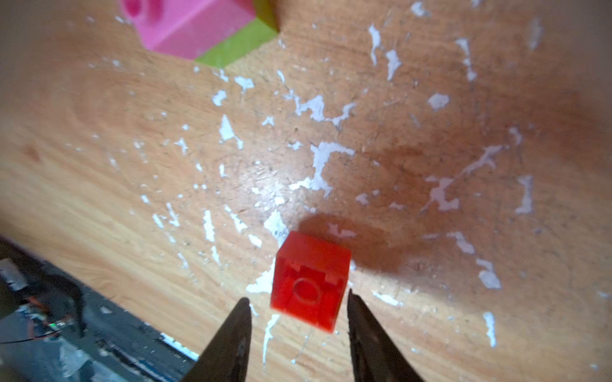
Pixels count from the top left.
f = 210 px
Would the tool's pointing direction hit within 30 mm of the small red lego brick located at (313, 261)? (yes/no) Yes.
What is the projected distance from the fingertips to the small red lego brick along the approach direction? Approx. 10 mm.
